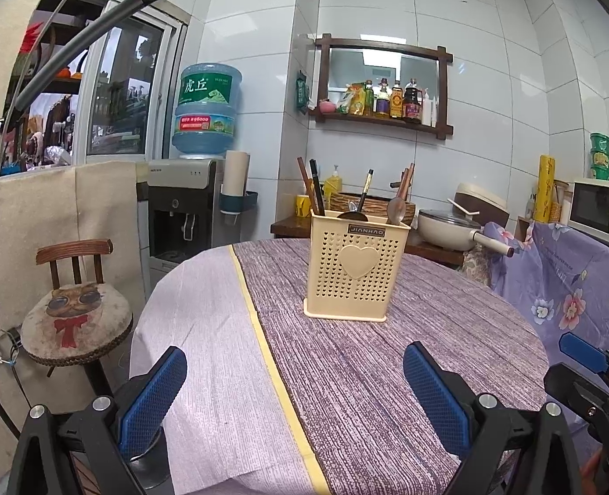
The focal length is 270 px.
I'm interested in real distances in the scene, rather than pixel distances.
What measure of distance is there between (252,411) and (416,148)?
1.405m

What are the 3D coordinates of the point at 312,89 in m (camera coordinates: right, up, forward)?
(0.051, 0.872, 1.306)

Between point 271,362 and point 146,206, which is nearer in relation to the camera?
point 271,362

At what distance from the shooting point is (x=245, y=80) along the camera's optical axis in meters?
1.014

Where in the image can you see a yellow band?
(267, 348)

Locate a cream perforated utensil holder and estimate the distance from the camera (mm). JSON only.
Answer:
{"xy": [355, 269], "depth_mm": 372}

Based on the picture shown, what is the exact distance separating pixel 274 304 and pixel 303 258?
246 millimetres

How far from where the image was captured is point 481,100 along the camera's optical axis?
1090 mm

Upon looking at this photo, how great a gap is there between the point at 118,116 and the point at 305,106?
81.1 centimetres

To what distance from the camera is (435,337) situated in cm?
36.1

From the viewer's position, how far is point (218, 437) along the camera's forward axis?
0.572 ft

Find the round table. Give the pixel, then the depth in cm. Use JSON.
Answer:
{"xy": [337, 370], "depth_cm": 28.2}

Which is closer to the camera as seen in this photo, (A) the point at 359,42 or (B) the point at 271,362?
(B) the point at 271,362

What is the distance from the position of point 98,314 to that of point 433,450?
655 mm

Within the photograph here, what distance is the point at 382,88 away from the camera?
1.178 meters

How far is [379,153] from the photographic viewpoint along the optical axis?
132.4 cm

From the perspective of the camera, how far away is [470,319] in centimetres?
42.2

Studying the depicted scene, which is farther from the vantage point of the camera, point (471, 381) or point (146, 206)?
point (146, 206)

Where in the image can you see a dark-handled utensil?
(364, 189)

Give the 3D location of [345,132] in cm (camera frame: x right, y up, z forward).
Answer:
(22.1, 61.6, 134.3)

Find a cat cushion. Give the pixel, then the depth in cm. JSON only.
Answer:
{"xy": [76, 308], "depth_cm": 46.1}

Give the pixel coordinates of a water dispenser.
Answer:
[188,211]

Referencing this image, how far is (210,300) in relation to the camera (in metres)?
0.405
